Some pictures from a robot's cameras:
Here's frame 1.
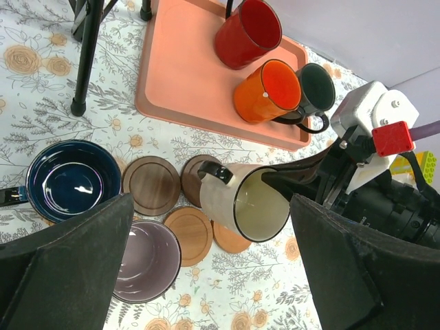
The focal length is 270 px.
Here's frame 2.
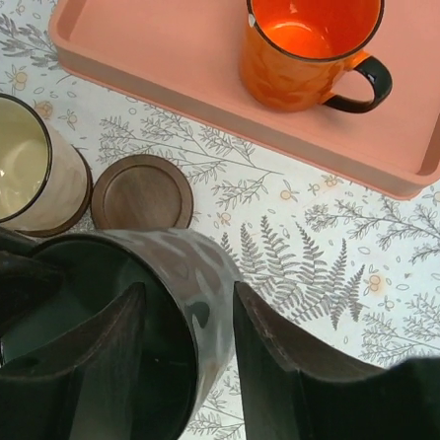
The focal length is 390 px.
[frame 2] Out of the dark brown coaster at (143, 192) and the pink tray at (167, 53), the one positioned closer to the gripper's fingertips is the dark brown coaster.
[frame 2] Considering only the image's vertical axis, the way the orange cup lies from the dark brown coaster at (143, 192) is up.
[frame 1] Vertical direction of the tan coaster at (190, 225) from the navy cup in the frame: down
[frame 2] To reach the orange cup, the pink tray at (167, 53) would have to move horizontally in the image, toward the right.
